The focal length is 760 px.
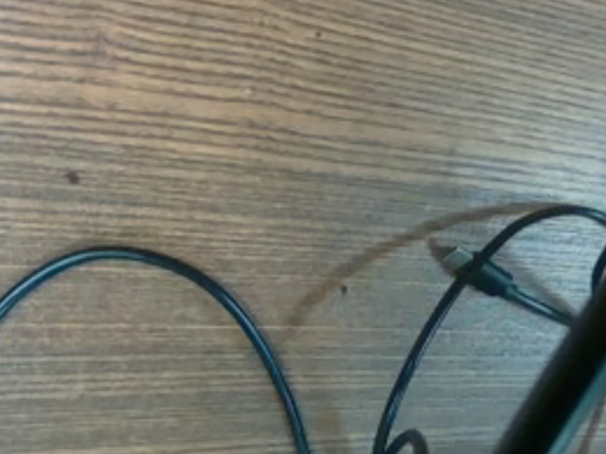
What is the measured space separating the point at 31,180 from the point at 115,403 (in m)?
0.062

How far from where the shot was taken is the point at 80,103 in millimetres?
197

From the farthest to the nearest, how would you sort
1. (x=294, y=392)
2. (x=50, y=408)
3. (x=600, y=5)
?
(x=600, y=5) → (x=294, y=392) → (x=50, y=408)

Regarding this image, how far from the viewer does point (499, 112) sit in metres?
0.236

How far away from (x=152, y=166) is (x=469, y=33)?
102mm

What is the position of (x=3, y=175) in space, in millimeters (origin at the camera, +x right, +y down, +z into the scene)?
(-71, -12, 193)

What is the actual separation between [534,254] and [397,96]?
7.2cm

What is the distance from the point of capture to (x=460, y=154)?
23.3cm

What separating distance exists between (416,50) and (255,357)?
0.101 meters

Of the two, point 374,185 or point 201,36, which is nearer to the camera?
point 201,36

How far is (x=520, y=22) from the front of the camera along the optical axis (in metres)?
0.235

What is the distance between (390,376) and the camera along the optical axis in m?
0.233

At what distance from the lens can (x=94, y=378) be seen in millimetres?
204

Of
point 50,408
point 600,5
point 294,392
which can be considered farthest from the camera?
point 600,5

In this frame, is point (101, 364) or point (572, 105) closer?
point (101, 364)

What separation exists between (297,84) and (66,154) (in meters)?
0.063

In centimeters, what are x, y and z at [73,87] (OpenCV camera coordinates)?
(-5.5, -3.4, 19.6)

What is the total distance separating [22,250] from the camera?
0.642 ft

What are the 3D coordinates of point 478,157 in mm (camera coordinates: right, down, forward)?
(55, -22, 236)

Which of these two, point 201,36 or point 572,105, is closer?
point 201,36

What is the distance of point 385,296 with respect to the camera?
23.0 centimetres

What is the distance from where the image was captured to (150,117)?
203mm

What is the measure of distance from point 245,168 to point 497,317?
0.097 metres
